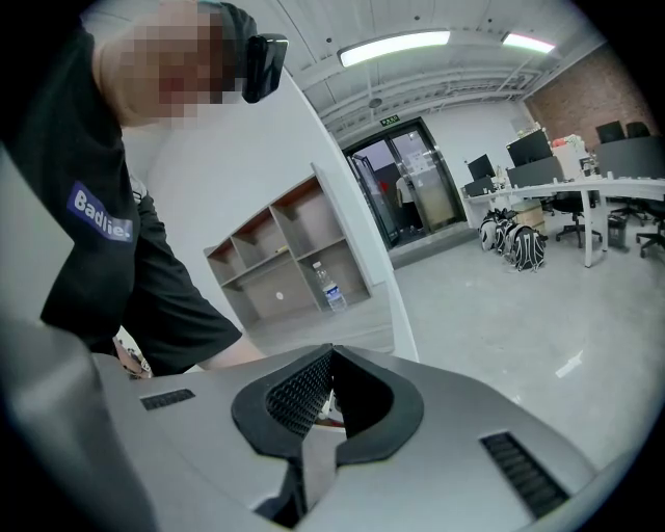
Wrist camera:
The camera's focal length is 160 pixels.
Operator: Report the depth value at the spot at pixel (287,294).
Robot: ~907 mm
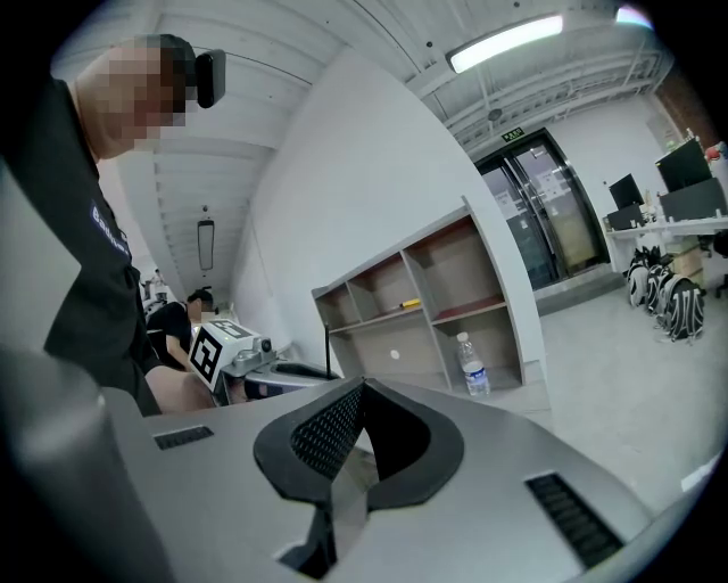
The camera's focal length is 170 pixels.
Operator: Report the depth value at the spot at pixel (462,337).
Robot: ~445 mm
